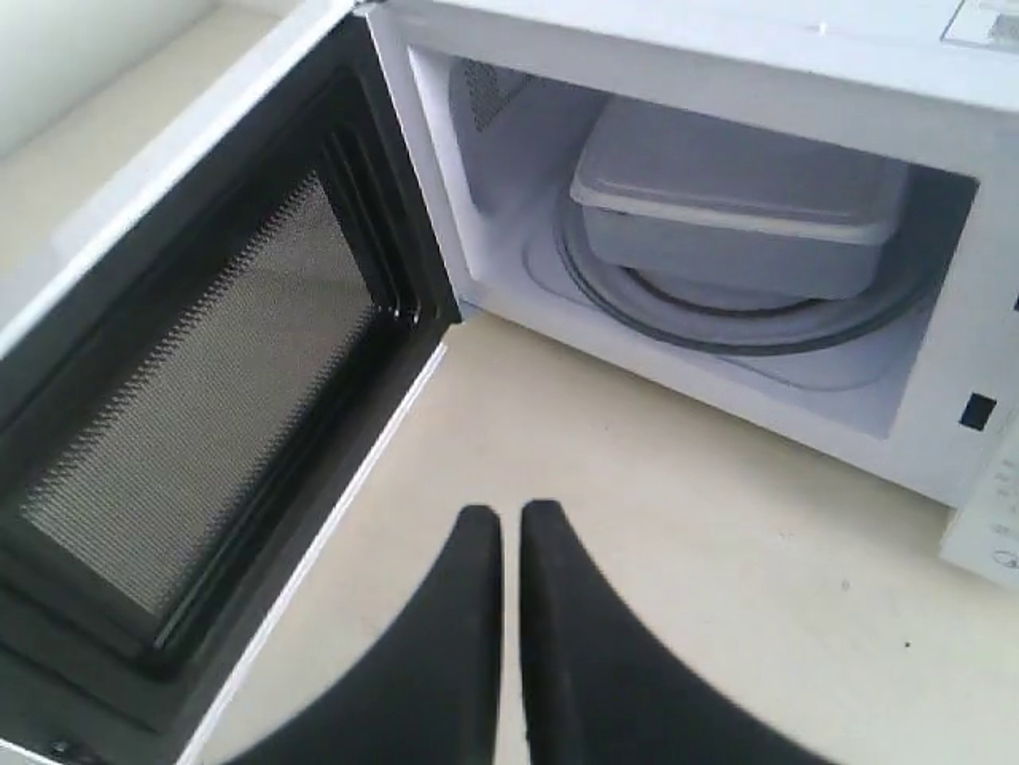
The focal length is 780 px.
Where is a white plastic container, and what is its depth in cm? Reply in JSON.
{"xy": [709, 200], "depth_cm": 43.7}
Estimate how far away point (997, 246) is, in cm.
29.2
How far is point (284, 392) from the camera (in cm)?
47.0
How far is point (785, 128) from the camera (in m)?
0.304
